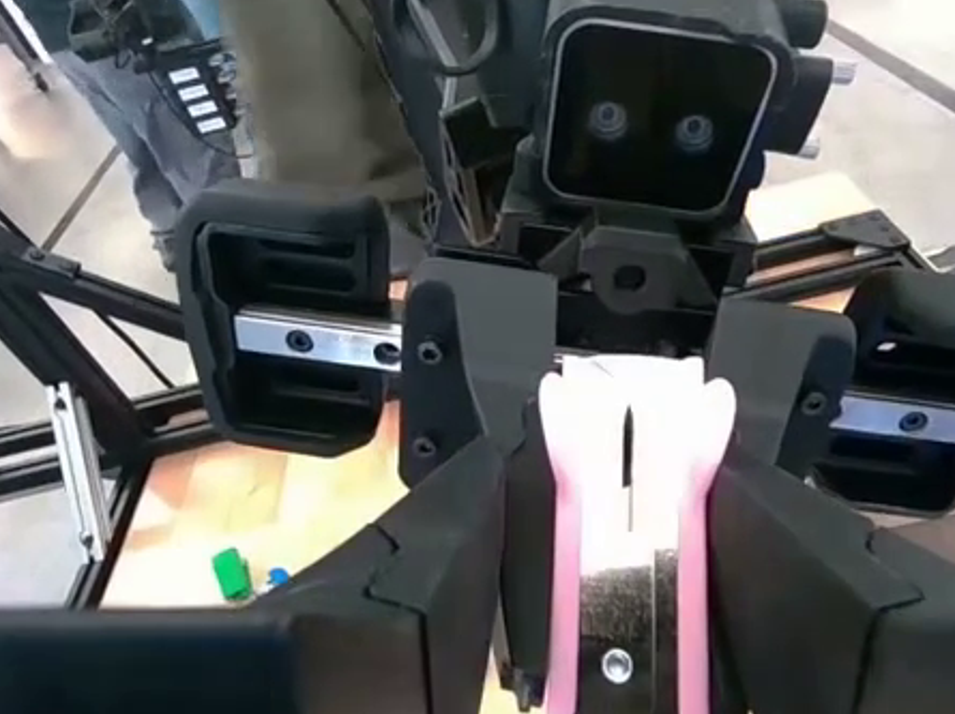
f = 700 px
which direction should the robot hand go, and how much, to face the pink stapler @ (634, 545) straight on
Tell me briefly.
Jog 0.2 cm right and 0.3 cm down.
